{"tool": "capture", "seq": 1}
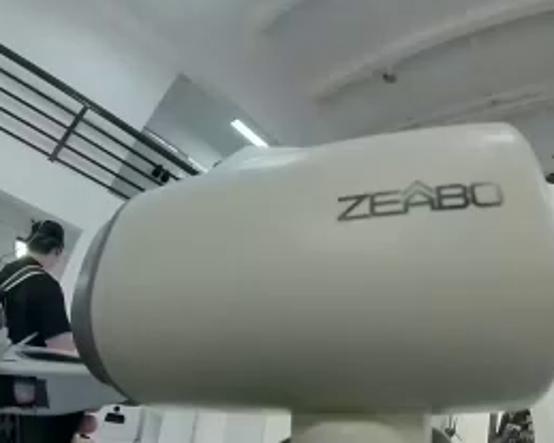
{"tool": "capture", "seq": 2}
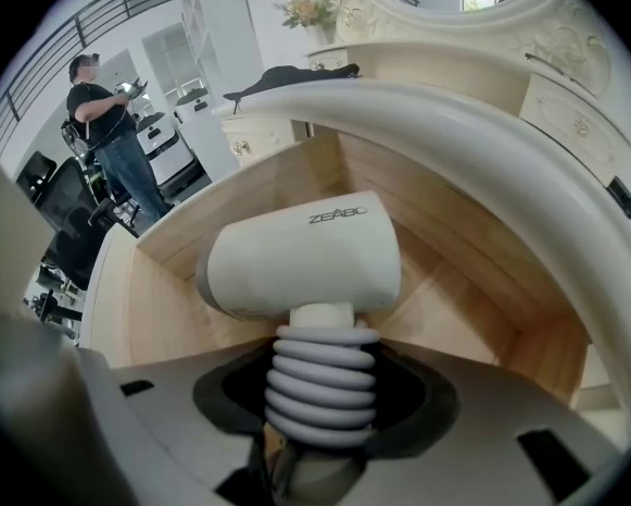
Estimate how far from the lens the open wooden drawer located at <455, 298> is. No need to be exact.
0.1 m

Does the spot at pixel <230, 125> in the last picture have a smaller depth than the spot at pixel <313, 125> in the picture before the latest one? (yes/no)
yes

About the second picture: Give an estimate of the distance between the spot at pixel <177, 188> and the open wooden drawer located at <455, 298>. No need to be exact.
2.7 m

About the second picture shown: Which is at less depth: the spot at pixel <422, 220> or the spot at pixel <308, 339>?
the spot at pixel <308, 339>

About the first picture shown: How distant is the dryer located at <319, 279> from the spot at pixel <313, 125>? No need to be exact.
6.2 m

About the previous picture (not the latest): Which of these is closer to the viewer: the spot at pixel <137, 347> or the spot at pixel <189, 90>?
the spot at pixel <137, 347>

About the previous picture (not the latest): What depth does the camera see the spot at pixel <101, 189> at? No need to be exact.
3.7 m

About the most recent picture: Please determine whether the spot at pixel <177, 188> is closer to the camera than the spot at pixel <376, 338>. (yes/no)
no

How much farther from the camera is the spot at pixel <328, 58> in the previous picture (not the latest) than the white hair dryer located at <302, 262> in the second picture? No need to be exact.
5.1 m

